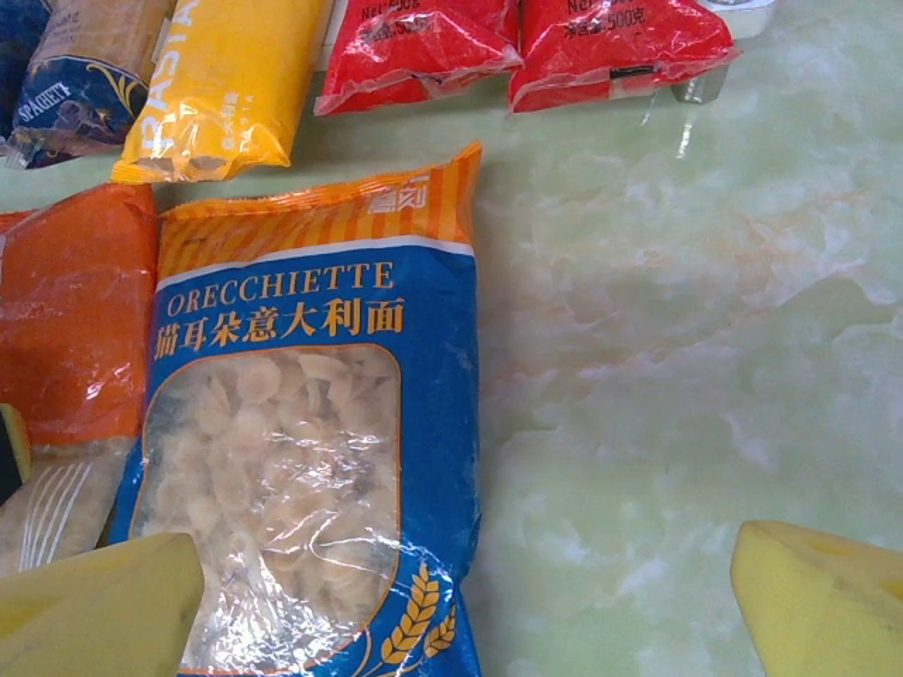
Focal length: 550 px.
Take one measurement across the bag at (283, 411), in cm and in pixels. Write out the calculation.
Actual size: about 15.0 cm
Opposite edges: (147, 411), (476, 411)
Apparent size = 476 - 147 = 329 px
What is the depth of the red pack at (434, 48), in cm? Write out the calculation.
Actual size: about 7.5 cm
Opposite edges: (330, 58), (515, 41)
Apparent size = sqrt((515 - 330)^2 + (58 - 41)^2) = 186 px
Depth = focal length * actual size / apparent size = 550 * 7.5 / 186 = 22.2 cm
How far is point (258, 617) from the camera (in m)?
0.21
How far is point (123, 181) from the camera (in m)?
0.25
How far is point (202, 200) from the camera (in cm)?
30.9
